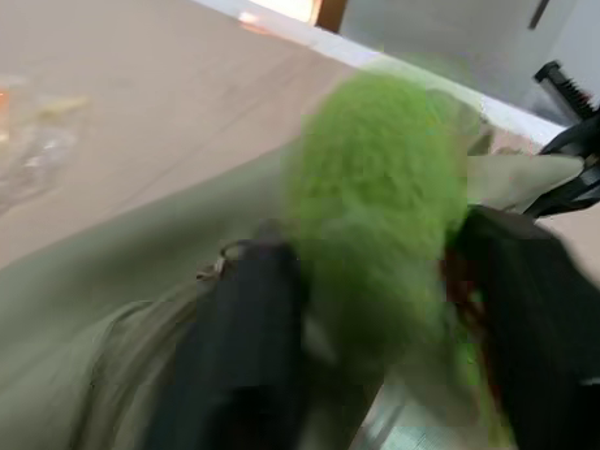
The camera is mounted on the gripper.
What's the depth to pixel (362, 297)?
Depth: 8.0 cm.
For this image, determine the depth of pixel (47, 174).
Approximately 33.4 cm.
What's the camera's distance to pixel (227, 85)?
Roughly 49.2 cm from the viewpoint.
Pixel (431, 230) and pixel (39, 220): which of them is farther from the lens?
Pixel (39, 220) is the farther one.
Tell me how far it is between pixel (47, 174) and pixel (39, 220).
Roughly 4.0 cm in a straight line.
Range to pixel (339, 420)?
Looks like 9.5 cm.
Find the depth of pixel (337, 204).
Maybe 7.7 cm.
